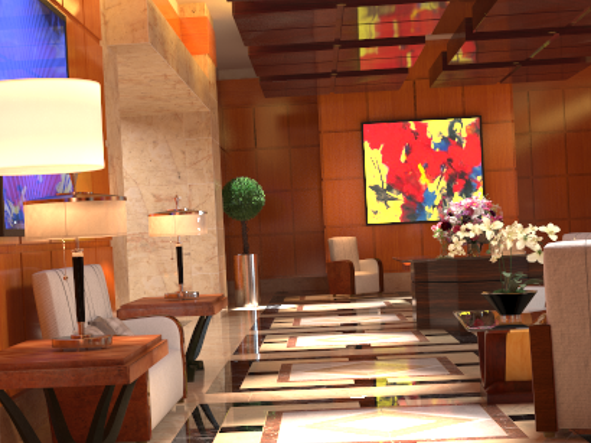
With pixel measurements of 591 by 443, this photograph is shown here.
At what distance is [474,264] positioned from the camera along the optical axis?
1293 centimetres

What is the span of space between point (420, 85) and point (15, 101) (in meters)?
19.1

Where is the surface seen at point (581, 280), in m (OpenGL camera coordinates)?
(1.35, -0.28, -6.14)

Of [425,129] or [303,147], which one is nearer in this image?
[425,129]

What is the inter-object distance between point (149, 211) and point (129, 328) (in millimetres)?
9072

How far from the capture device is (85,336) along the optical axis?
5.57 m

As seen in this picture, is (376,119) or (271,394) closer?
(271,394)

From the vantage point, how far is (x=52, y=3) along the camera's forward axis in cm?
841

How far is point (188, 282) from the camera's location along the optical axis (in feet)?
55.4

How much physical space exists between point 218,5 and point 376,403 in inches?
404

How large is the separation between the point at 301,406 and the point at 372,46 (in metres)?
8.51

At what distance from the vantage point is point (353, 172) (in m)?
21.6

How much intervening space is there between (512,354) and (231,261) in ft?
53.7

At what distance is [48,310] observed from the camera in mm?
6601

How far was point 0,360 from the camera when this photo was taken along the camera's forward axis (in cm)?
526

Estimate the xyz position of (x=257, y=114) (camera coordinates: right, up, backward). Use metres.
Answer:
(-0.72, 1.98, -23.80)

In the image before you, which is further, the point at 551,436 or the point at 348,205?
the point at 348,205

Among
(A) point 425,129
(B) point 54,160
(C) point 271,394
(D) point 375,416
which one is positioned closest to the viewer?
(B) point 54,160

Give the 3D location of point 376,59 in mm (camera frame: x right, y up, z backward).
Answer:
(1059, 2112, -16883)

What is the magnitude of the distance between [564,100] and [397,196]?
429cm

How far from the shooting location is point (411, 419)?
7157 mm

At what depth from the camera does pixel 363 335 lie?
13.0 metres

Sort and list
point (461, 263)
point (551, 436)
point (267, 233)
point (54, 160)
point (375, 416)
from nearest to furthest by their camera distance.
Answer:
point (54, 160), point (551, 436), point (375, 416), point (461, 263), point (267, 233)
